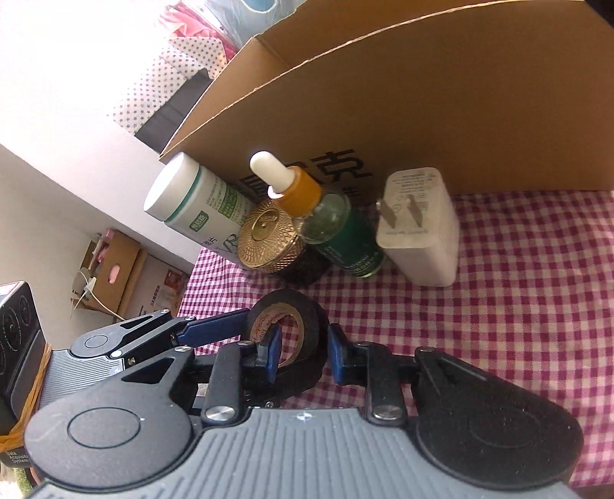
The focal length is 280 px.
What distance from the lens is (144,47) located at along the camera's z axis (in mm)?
830

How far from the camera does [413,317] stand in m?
0.17

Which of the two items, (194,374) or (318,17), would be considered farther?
(318,17)

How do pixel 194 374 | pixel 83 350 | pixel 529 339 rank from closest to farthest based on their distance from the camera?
1. pixel 194 374
2. pixel 529 339
3. pixel 83 350

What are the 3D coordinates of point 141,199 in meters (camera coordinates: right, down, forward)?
(-0.551, -0.212, 0.840)

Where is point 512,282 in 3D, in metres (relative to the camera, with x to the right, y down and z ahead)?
(0.119, 0.011, 0.133)

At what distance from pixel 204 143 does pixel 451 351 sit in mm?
211

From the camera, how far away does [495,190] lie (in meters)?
0.15

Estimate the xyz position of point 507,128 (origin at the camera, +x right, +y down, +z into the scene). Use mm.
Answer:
(100, -66, 104)

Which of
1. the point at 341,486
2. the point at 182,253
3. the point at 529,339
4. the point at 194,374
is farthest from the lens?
the point at 182,253

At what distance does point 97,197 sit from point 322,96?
89.3cm

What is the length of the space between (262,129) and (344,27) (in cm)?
20.0

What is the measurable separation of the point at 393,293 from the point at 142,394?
157 millimetres

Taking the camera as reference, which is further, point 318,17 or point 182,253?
point 182,253

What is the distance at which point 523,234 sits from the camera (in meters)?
0.14

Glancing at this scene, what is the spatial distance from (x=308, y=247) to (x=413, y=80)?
0.13 meters

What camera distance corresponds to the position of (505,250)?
0.467ft

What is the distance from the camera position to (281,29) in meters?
0.26

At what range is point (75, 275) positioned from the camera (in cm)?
107.7

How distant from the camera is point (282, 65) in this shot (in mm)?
308

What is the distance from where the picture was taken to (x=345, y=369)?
9.2 centimetres

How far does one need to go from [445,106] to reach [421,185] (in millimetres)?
45

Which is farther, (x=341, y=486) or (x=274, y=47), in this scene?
(x=274, y=47)
